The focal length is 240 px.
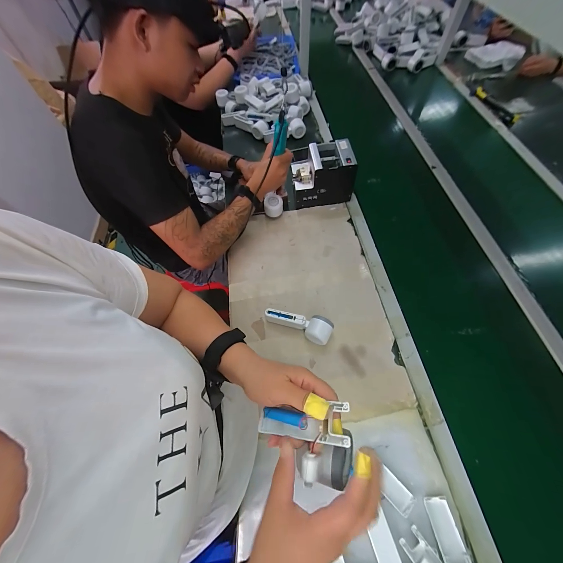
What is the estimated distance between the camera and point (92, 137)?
529 millimetres

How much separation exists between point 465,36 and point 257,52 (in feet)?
3.117

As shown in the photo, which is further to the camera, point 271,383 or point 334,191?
point 334,191

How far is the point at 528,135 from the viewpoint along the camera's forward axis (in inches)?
34.81

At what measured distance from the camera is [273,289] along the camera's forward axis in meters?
0.679

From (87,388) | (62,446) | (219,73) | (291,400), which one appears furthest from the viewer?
(219,73)

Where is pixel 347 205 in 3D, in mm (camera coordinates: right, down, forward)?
(216, -246, 793)

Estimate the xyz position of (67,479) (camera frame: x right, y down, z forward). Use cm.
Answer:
(-13.7, 12.6, 15.6)

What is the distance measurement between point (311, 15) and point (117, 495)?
2231 millimetres

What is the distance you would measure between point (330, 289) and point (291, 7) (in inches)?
71.71

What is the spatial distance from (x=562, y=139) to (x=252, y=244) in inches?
42.63

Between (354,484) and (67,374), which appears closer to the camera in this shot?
(67,374)

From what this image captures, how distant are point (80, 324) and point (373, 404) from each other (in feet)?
1.805

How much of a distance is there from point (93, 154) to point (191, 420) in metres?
0.635

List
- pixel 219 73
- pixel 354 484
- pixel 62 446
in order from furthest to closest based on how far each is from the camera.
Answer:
pixel 219 73
pixel 354 484
pixel 62 446

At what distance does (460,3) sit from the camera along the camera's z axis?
105.1 centimetres

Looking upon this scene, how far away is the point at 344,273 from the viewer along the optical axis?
0.679 meters

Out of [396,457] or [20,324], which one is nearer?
[20,324]

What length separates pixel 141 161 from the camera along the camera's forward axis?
575 millimetres

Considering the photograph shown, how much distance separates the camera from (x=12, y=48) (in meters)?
1.521

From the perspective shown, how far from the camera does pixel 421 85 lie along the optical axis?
1.163 meters

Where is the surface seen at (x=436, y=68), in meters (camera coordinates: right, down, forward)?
(0.712, -0.976, 1.119)

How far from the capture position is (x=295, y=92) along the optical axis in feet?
3.058
